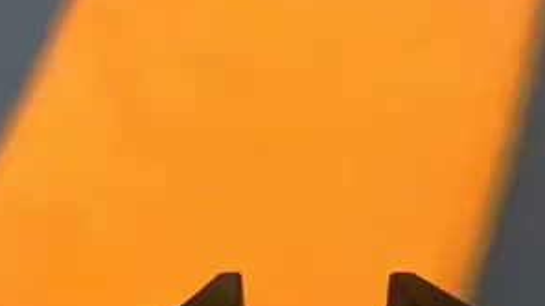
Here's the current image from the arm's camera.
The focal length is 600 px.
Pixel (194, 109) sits 0.190 metres from the camera.
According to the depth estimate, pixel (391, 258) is 0.161 metres from the camera.
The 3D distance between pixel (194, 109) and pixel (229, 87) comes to 0.013 metres.
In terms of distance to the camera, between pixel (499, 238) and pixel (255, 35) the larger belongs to pixel (255, 35).
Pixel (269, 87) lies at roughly 0.189 metres from the camera.
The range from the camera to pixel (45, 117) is 0.197 metres.
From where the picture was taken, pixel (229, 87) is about 0.191 metres away.
